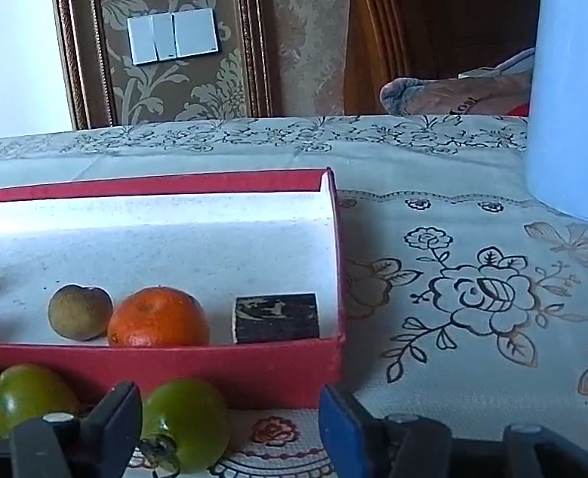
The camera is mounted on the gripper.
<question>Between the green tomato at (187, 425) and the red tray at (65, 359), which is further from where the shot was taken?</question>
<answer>The red tray is the more distant one.</answer>
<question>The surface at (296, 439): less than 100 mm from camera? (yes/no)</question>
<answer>No.</answer>
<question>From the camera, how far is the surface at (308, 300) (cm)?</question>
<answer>22.6 cm.</answer>
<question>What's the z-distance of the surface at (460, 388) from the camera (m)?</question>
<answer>0.219 m from the camera.</answer>
